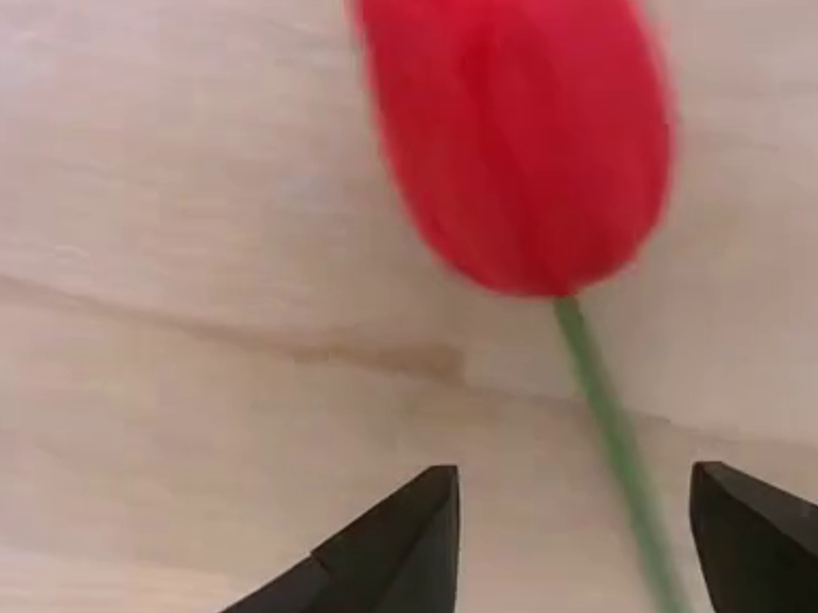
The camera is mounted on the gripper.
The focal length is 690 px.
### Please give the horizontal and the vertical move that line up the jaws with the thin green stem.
Move the gripper 5 mm to the right and 15 mm up.

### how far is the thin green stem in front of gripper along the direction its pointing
The thin green stem: 17 mm.

